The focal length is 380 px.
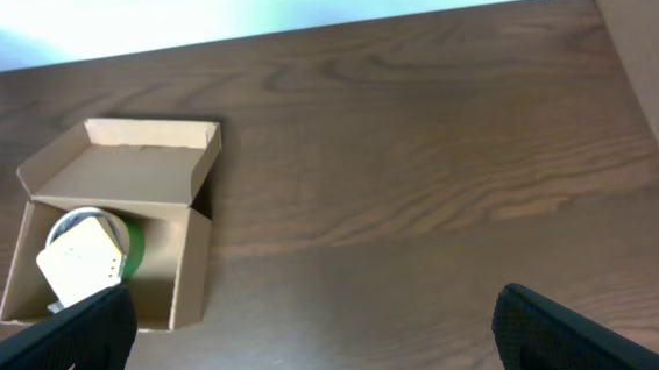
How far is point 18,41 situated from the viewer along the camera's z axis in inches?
20.59

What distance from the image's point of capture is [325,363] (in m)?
0.482

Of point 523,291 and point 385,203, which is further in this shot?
point 385,203

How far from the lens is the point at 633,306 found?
51.3 centimetres

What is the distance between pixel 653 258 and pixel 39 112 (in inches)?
36.08

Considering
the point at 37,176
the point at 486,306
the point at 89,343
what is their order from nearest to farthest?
the point at 89,343 < the point at 37,176 < the point at 486,306

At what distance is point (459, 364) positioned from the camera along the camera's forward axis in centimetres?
48.8

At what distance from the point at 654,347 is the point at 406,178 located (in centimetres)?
37.3

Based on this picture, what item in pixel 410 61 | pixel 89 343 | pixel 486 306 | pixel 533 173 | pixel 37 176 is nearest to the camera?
pixel 89 343

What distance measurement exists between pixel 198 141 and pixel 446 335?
16.68 inches

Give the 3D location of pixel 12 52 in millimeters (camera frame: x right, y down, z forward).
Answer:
(-484, -201, 544)

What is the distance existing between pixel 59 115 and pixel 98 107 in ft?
0.197

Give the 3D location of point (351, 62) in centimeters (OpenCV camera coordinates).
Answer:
(3.4, -19.5, 59.6)

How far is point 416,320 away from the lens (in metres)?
0.500

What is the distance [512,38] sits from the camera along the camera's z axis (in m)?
0.614

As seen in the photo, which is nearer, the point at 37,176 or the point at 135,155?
the point at 37,176

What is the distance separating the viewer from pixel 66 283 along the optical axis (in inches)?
15.82

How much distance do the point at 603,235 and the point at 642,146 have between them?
0.514 ft

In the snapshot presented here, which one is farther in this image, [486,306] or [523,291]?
[486,306]

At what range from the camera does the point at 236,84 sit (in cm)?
58.1

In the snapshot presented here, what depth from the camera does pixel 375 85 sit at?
58.6 centimetres

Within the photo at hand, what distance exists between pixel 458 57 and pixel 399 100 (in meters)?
0.123

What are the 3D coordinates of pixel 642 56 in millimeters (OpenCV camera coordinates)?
(465, -192, 575)
